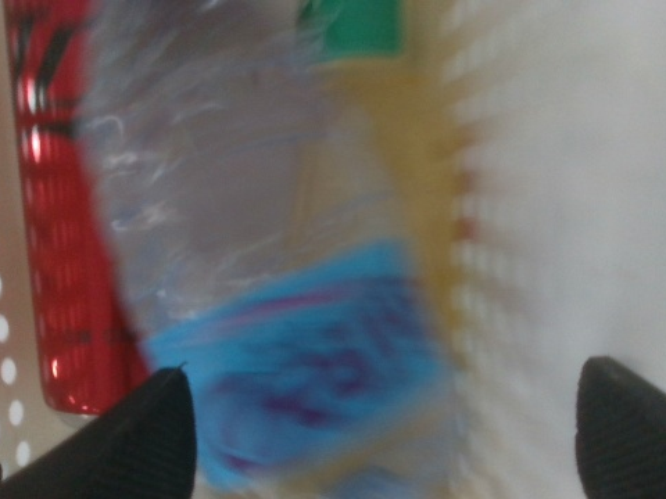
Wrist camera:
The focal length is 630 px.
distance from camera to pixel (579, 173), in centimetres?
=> I'd estimate 25.9 centimetres.
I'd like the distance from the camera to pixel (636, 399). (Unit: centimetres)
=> It's roughly 9.5 centimetres from the lens.
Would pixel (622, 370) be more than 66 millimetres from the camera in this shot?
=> yes
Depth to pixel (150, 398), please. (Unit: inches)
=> The depth is 4.1 inches.
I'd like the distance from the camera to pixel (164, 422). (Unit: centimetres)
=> It's roughly 10.5 centimetres from the lens.
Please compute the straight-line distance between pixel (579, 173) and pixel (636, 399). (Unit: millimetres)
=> Roughly 182 millimetres in a straight line.
